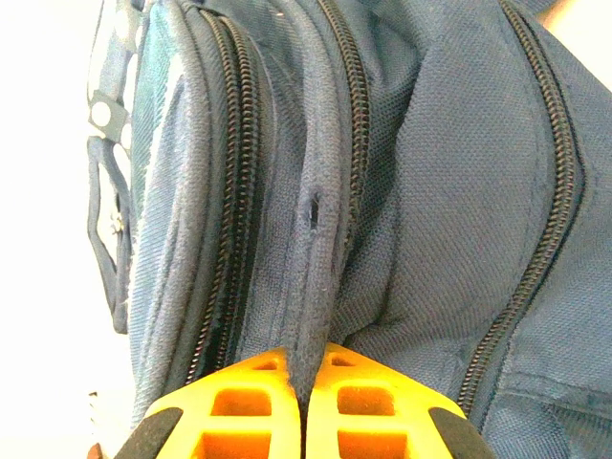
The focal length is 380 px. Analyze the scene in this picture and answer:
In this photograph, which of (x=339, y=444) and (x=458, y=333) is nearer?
(x=339, y=444)

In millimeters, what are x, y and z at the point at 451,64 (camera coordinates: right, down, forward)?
(35, -39, 90)

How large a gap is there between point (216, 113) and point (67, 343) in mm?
766

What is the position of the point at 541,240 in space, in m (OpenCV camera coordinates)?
(0.063, 0.004, 0.099)

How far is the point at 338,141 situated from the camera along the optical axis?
2.89 inches

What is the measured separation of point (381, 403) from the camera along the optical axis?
0.07 m

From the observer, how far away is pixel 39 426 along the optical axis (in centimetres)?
66.7

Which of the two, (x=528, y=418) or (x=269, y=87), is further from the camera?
(x=528, y=418)

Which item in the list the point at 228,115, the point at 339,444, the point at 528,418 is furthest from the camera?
the point at 528,418

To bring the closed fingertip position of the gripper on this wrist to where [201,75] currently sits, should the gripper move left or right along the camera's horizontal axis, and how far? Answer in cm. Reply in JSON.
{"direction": "left", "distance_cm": 2.2}

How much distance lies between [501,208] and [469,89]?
0.099 ft

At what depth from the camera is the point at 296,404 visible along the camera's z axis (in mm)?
65

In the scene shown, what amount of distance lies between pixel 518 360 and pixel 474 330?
0.02 metres

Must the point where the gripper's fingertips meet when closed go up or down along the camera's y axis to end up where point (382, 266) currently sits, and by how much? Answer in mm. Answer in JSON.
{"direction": "up", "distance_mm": 24}

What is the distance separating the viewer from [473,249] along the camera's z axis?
0.305 ft

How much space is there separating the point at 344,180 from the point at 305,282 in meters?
0.02

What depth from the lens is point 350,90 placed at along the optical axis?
0.08 metres

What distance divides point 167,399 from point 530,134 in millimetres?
100

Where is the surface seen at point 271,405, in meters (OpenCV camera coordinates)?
(-0.006, 0.032, 0.067)

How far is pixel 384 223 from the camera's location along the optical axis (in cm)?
9.1

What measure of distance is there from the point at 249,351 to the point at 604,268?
10.4 centimetres

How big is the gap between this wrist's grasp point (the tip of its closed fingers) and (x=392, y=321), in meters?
0.03

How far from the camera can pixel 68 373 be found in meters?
0.69

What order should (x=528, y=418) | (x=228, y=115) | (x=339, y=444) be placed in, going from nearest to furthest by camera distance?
(x=339, y=444) → (x=228, y=115) → (x=528, y=418)

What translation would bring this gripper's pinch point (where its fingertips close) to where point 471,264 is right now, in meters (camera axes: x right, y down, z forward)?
(0.041, -0.025, 0.000)

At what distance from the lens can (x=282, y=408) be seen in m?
0.06
